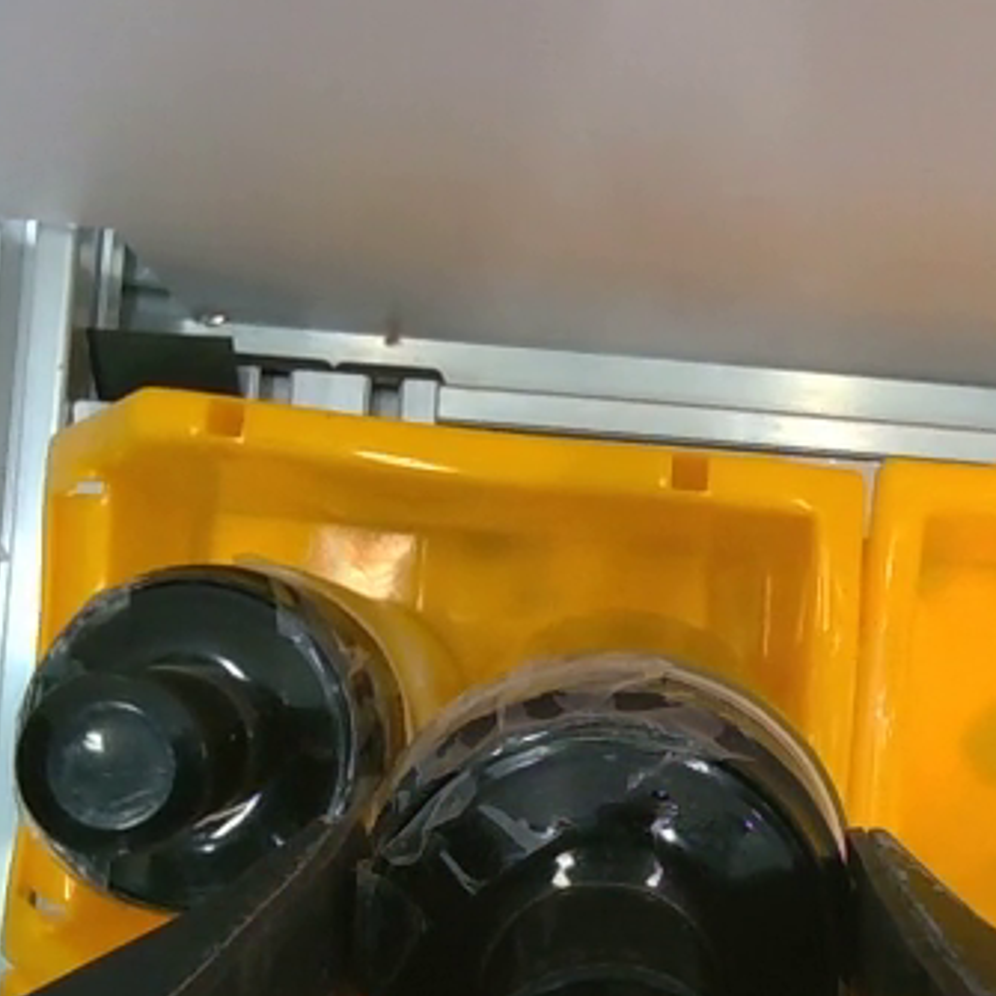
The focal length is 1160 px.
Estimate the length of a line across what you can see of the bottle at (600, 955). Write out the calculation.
True size ≈ 5.3 cm
Endpoints: (358, 955), (839, 955)
Size in pixels = 839 − 358 = 481 px
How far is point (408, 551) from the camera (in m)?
0.292
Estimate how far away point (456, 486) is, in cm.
22.5
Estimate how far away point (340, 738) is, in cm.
18.3
